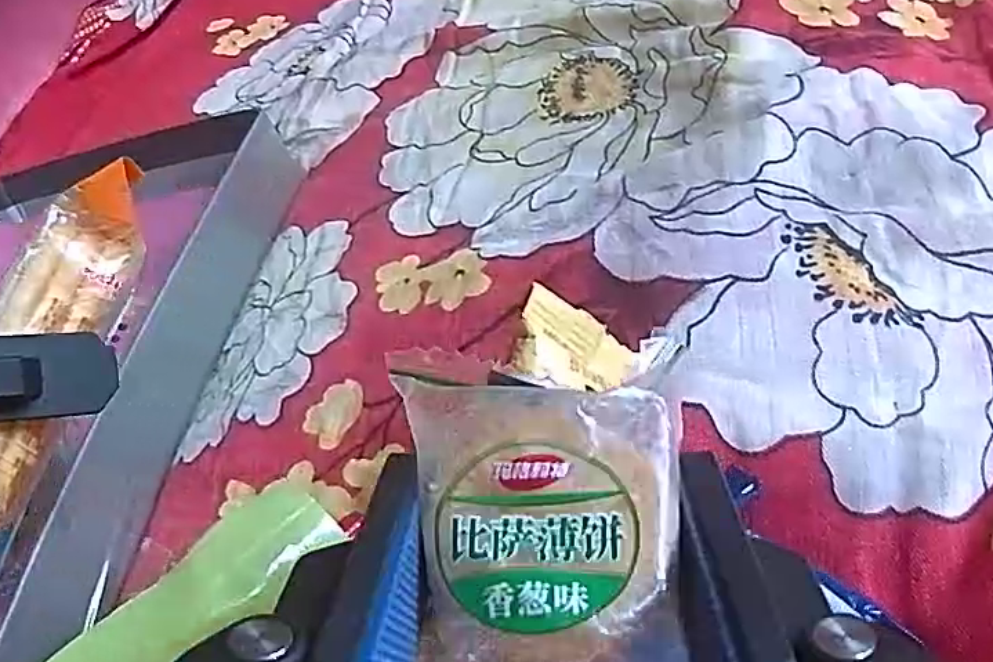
Quick check: the green label wider than 63 mm? (yes/no)
No
